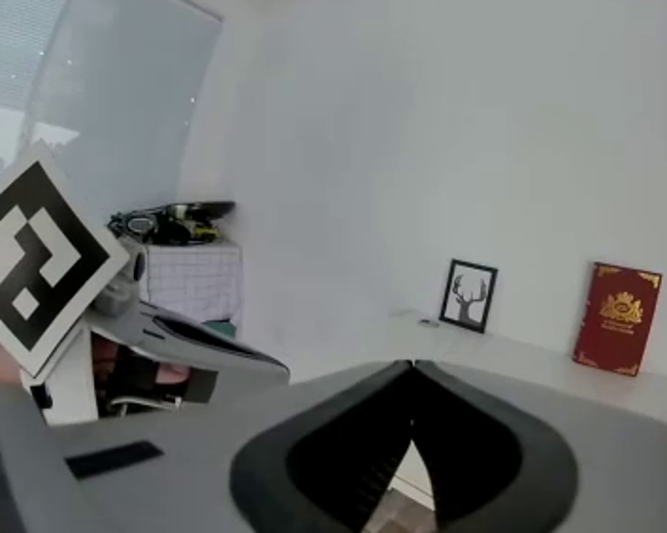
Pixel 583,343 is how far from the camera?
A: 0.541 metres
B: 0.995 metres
A
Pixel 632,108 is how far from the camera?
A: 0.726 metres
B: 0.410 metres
B
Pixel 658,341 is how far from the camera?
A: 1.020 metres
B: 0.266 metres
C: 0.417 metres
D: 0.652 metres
C
